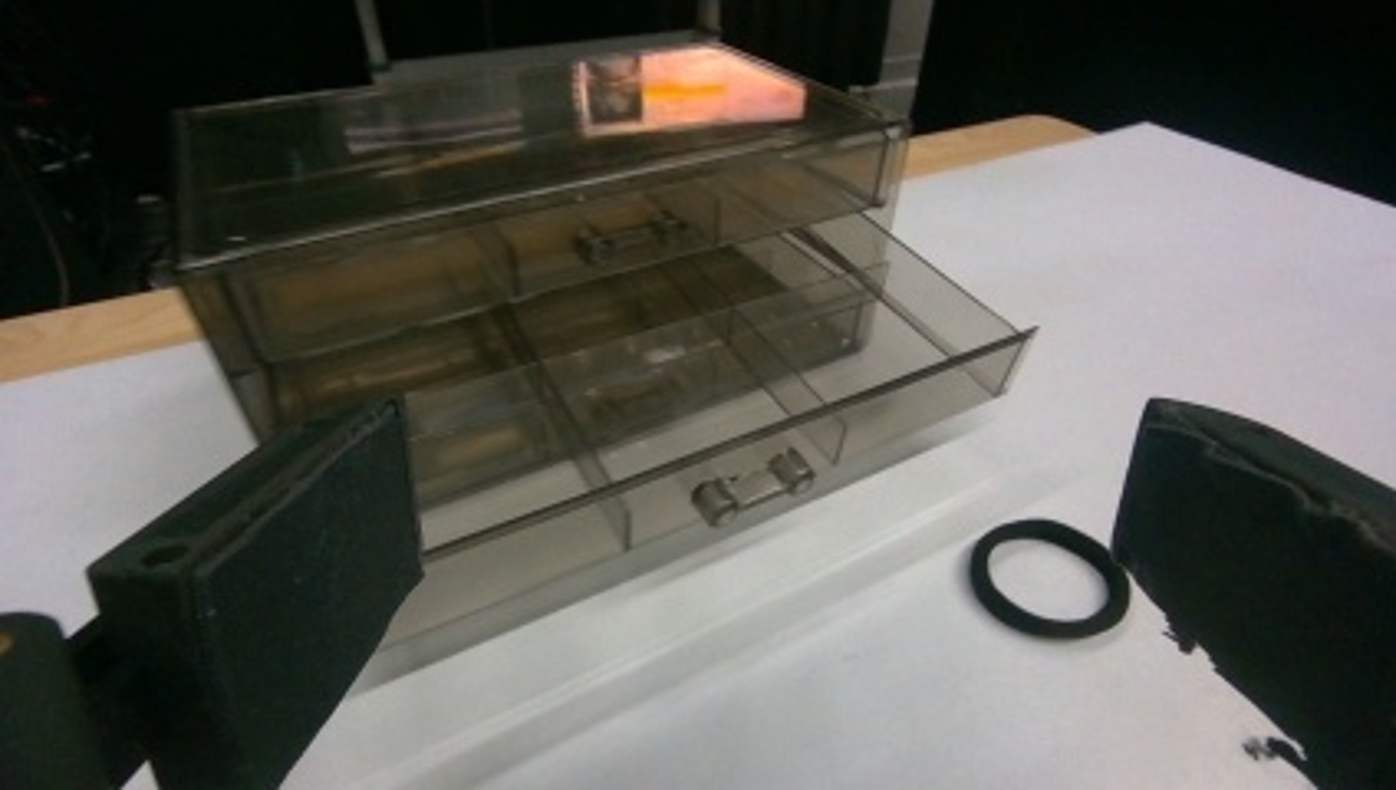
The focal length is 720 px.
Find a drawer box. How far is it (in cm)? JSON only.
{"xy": [729, 360], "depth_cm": 27.3}
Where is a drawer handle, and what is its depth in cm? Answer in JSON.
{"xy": [739, 492], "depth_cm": 19.7}
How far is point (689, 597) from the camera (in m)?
0.225
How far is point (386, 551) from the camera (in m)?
0.080
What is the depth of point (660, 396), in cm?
26.6
